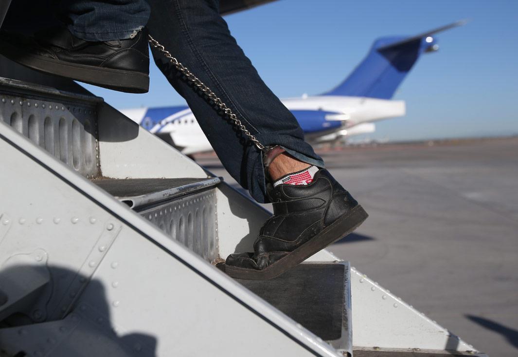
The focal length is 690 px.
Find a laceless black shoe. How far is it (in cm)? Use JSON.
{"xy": [297, 228], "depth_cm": 125.6}
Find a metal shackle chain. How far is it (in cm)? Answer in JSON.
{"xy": [207, 93], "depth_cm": 127.3}
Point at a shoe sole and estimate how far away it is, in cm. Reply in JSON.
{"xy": [304, 249], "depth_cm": 125.9}
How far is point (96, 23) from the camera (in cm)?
121.8
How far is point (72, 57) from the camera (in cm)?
125.1
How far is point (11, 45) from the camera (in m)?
1.240
